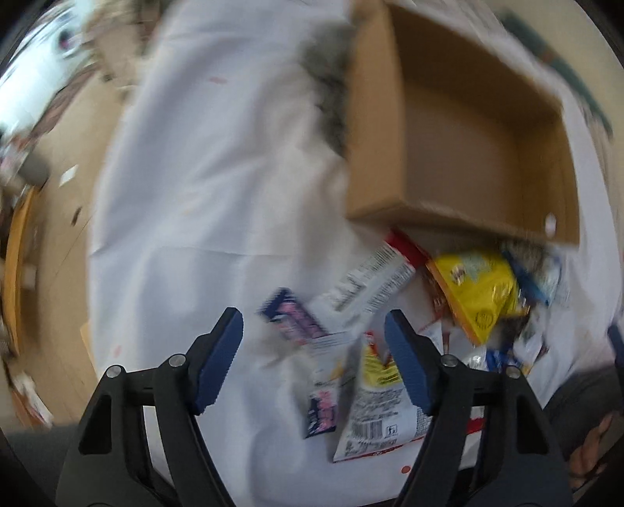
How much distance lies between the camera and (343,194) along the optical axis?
18.2 centimetres

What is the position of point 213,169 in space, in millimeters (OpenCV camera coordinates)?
(-84, -68, 183)

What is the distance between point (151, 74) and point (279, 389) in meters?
0.33

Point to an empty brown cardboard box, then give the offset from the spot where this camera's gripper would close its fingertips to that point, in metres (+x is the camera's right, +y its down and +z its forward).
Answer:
(459, 128), offset (0.158, -0.166, 0.069)

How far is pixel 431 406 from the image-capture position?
0.06 m

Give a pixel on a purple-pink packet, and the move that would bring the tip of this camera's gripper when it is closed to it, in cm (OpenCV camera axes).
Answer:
(292,316), offset (-1.4, 1.1, 3.2)

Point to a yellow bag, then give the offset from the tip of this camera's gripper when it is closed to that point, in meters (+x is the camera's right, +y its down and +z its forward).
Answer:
(479, 292), offset (0.120, -0.005, 0.010)

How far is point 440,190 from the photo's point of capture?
19.4 cm

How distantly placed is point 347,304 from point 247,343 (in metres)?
0.08

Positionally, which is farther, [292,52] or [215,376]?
[292,52]

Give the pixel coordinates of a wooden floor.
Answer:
[58,218]

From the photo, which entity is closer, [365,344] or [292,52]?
[365,344]

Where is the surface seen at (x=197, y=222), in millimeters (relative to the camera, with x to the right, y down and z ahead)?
(-89, -22, 169)

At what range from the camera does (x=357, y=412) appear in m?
0.15

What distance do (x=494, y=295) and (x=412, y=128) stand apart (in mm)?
163

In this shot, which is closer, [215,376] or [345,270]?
[215,376]

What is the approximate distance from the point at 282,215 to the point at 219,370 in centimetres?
12.5

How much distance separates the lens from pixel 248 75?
0.21 m

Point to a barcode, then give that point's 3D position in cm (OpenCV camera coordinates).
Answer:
[368, 429], at (4.2, 13.6, 14.1)

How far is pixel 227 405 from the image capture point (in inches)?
5.59

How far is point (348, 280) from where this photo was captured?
0.570 ft

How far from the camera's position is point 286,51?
0.21 meters
